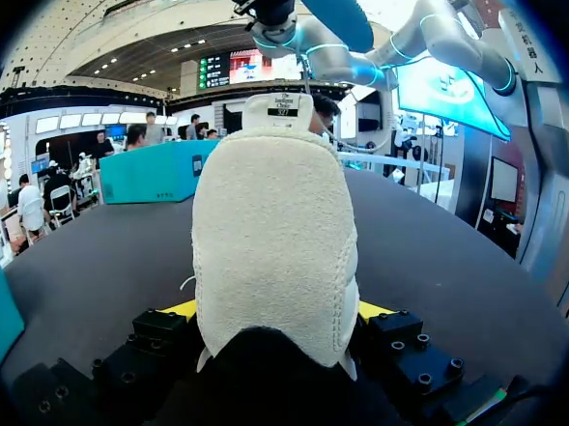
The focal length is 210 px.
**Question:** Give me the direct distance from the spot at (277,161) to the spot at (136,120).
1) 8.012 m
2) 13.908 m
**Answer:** 1

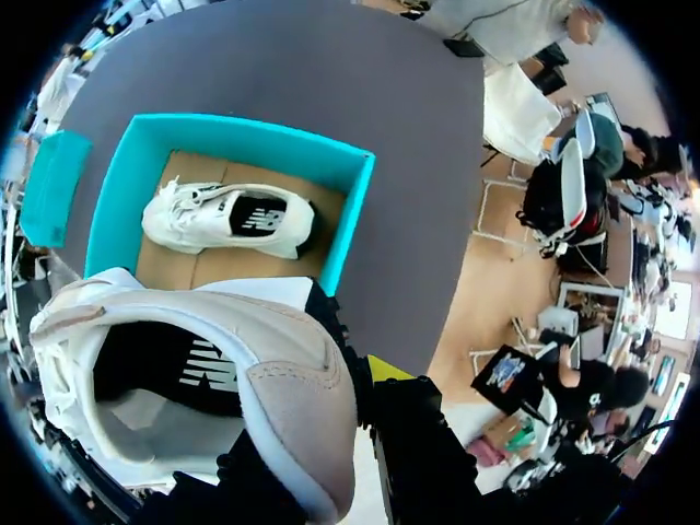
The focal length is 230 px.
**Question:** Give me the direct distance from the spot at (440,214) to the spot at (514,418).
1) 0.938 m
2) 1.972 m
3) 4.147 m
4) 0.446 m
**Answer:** 2

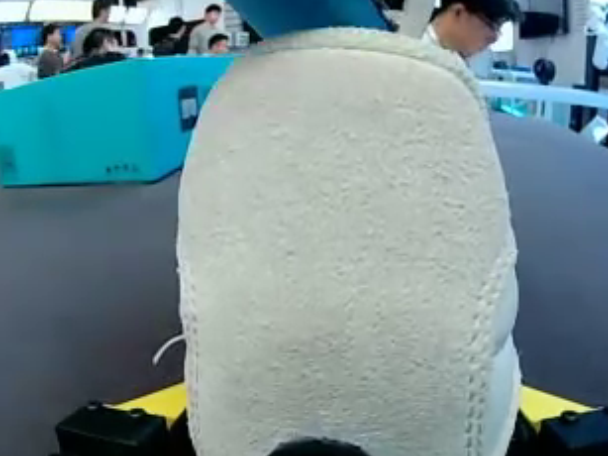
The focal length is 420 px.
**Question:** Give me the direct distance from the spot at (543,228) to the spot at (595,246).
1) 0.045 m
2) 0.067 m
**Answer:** 1

